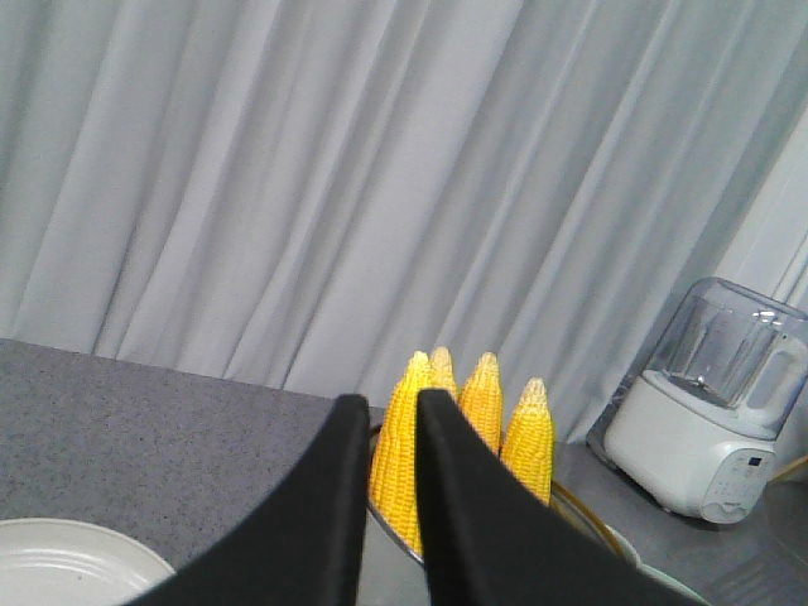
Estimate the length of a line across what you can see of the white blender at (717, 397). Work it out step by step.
Actual size ≈ 35.7 cm
Edges: (661, 504), (769, 298)
Apparent size = √((769 - 661)² + (504 - 298)²) = 233 px
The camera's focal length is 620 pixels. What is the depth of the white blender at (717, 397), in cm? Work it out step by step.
Depth = focal length · actual size / apparent size = 620 · 35.7 / 233 = 95.0 cm
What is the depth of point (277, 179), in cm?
76.8
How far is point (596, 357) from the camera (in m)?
1.063
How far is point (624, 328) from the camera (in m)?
1.060
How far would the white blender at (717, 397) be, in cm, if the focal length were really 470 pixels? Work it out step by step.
Depth = focal length · actual size / apparent size = 470 · 35.7 / 233 = 72.0 cm
